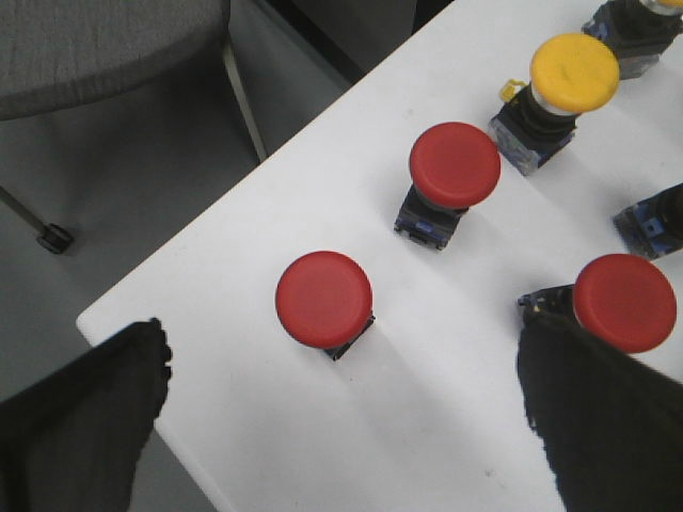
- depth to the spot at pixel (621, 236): 28.7 cm
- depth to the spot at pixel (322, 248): 28.6 cm
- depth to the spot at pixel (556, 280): 28.0 cm
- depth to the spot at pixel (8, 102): 64.6 cm
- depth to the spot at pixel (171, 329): 27.5 cm
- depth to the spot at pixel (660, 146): 30.0 cm
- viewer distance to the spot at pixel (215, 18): 67.3 cm
